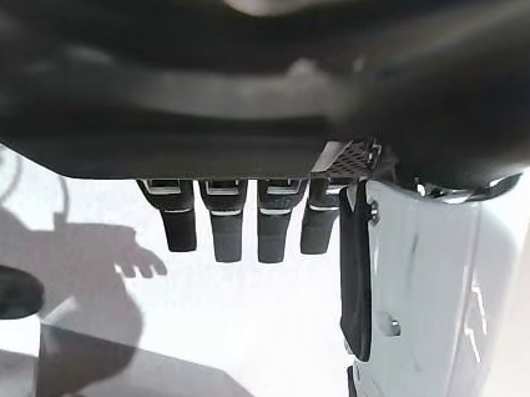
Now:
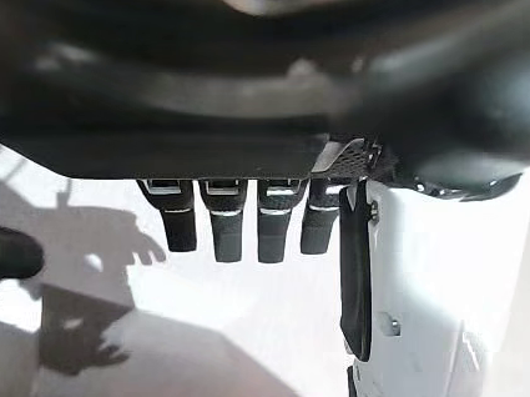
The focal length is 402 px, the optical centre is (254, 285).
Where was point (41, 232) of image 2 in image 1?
[36, 261]
